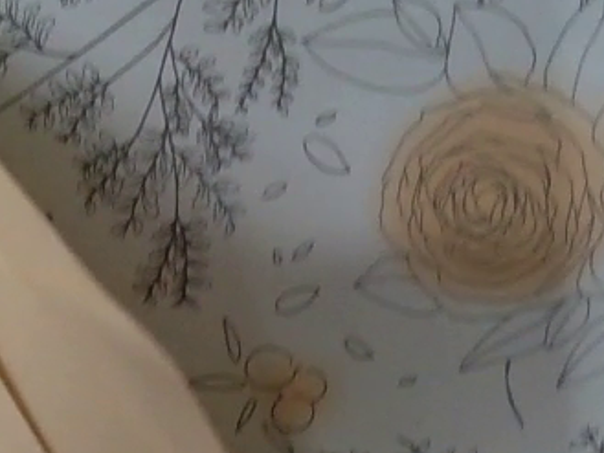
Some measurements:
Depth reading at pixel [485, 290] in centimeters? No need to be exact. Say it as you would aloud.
Fourteen centimetres
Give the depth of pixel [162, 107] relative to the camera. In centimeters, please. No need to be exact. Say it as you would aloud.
Fourteen centimetres
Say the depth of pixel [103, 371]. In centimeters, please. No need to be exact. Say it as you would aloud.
Fourteen centimetres
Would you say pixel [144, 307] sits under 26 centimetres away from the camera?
Yep
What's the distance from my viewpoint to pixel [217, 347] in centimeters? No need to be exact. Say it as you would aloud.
Fourteen centimetres
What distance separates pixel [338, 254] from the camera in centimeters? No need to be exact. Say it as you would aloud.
Fourteen centimetres
